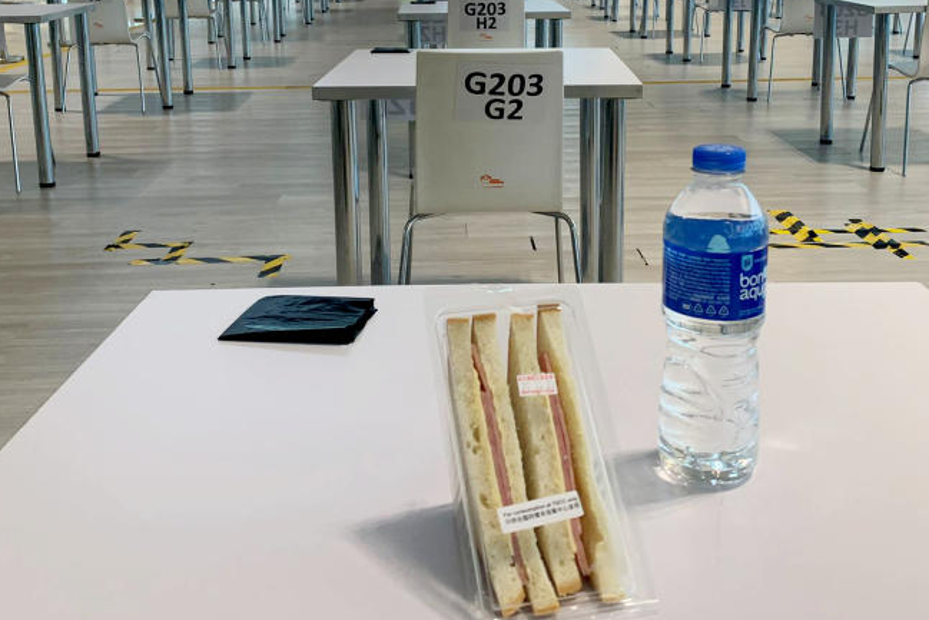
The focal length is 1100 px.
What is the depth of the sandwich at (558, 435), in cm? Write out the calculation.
Edges: (540, 304), (607, 604)
Physical span ≈ 23.8 cm
Span in pixels = √((607 − 540)² + (604 − 304)²) = 307 px
Distance from the camera = focal length × physical span / span in pixels = 1100 × 23.8 / 307 = 85.3 cm
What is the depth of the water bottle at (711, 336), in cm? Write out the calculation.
Edges: (718, 144), (709, 487)
Physical span ≈ 30.9 cm
Span in pixels = √((718 − 709)² + (487 − 144)²) = 343 px
Distance from the camera = focal length × physical span / span in pixels = 1100 × 30.9 / 343 = 99.1 cm
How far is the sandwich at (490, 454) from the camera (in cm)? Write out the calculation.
Edges: (462, 317), (525, 607)
Physical span ≈ 22.8 cm
Span in pixels = √((525 − 462)² + (607 − 317)²) = 297 px
Distance from the camera = focal length × physical span / span in pixels = 1100 × 22.8 / 297 = 84.4 cm
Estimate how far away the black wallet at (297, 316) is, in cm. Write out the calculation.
Edges: (218, 339), (376, 308)
Physical span ≈ 19.2 cm
Span in pixels = √((376 − 218)² + (339 − 308)²) = 161 px
Distance from the camera = focal length × physical span / span in pixels = 1100 × 19.2 / 161 = 131.2 cm
